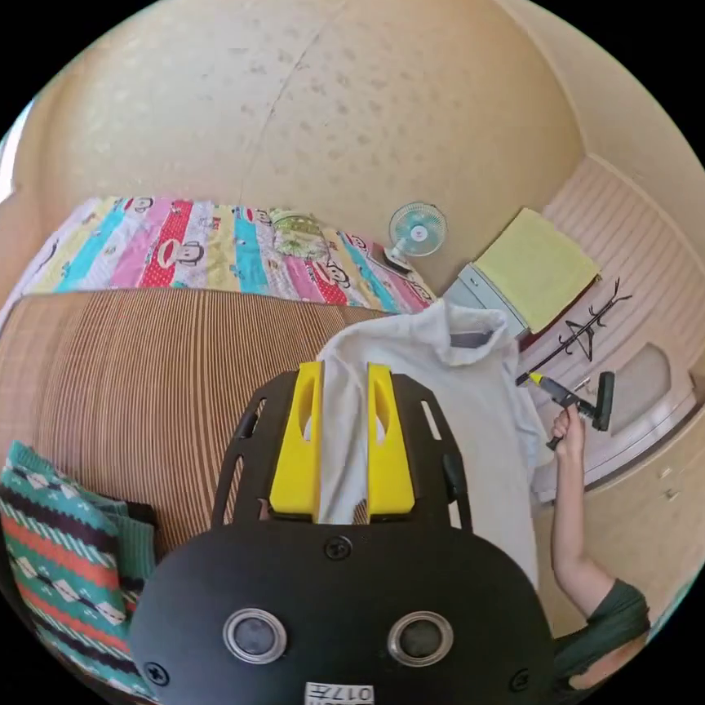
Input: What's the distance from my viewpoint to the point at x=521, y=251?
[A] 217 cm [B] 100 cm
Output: [A]
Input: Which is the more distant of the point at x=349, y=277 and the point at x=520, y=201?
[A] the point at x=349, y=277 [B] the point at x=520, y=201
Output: [B]
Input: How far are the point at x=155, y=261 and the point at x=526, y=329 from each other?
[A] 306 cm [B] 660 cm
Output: [A]
